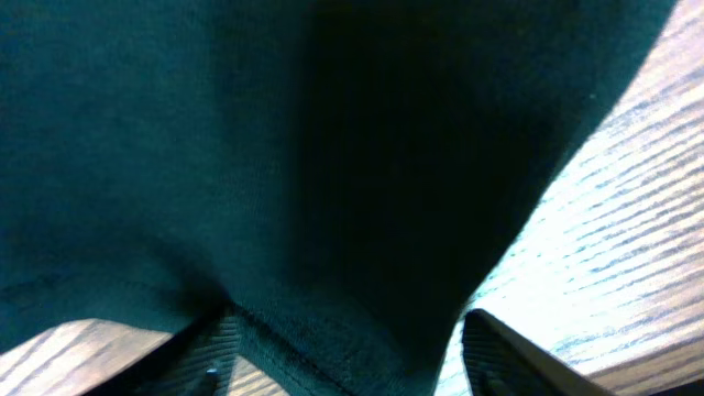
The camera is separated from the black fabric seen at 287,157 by 8 cm.
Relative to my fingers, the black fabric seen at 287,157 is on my left.
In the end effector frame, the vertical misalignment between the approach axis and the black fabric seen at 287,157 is 5 cm up.
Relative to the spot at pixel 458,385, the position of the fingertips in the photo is higher.
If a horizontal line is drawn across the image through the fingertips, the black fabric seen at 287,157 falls above it.
